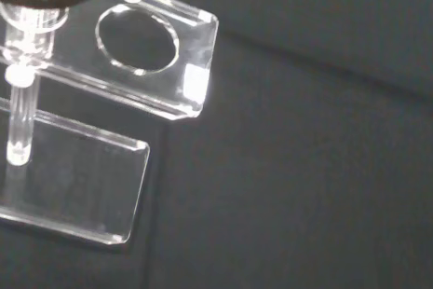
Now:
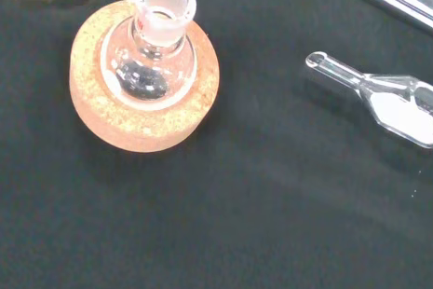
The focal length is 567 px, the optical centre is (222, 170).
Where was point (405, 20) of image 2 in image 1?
[58, 241]
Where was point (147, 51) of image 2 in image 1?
out of view
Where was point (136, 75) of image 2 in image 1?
out of view
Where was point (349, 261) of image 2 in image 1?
out of view
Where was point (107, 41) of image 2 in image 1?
out of view
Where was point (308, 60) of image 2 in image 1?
out of view
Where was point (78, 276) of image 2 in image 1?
out of view
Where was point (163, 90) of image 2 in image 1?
out of view
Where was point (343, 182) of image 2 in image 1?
out of view
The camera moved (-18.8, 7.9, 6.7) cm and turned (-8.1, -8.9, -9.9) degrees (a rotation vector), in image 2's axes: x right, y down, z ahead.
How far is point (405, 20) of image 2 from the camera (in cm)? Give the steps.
Match in image 1: (58, 241)
Lens distortion: small
Corrected for the turn = (58, 241) rotated by (8.1, 8.9, 9.9) degrees = (148, 139)
Parallax in x = 148 - 405 = -257 px
Pixels from centre = 148 - 222 = -74 px
Depth = (focal length · move right - pixels from centre · move ahead) / parallax = (567 · (-18.8) - (-74) · 6.7) / (-257) = (-10659.6 - (-495.8)) / (-257) = -10163.8 / (-257) = 39.5 cm
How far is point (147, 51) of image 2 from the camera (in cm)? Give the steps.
Match in image 1: out of view, so can't triangulate
Estimated depth ≈ 27.2 cm
